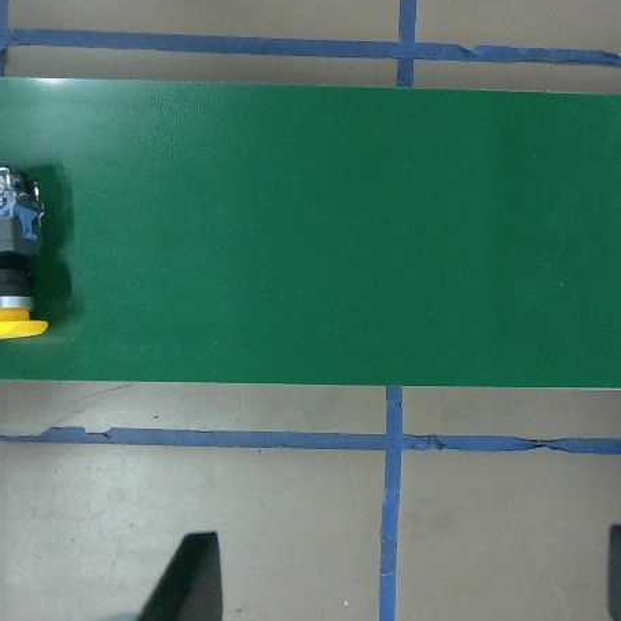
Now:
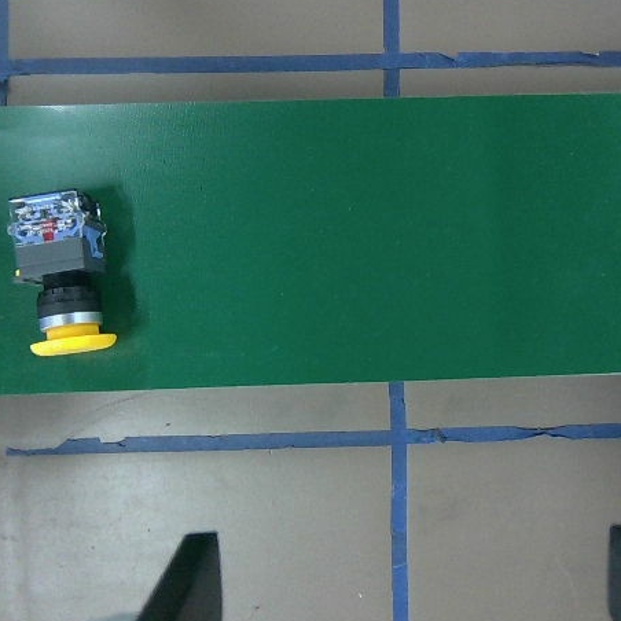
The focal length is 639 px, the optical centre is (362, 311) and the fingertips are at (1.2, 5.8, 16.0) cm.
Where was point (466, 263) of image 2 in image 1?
[466, 266]
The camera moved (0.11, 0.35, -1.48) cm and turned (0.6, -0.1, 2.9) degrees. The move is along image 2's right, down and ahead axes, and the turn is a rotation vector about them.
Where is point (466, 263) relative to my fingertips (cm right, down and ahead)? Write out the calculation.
Same point in image 1: (466, 266)
Lens distortion: small
Without the rotation = (466, 266) rotated by (-0.6, 0.1, -2.9) degrees = (465, 267)
Shift in y = 267 − 263 = 4 px, too small to triangulate
Depth by eye ≈ 34.1 cm
Right of the camera = (x − centre x) × depth ÷ focal length = (466 − 362) × 34.1 ÷ 639 = 5.5 cm
Down from the camera = (y − centre y) × depth ÷ focal length = (263 − 311) × 34.1 ÷ 639 = -2.6 cm
Offset = (right, down, depth) − fingertips = (5.5, -2.6, 34.1) − (1.2, 5.8, 16.0) = (4.3, -8.4, 18.1) cm
Between the fingers? no
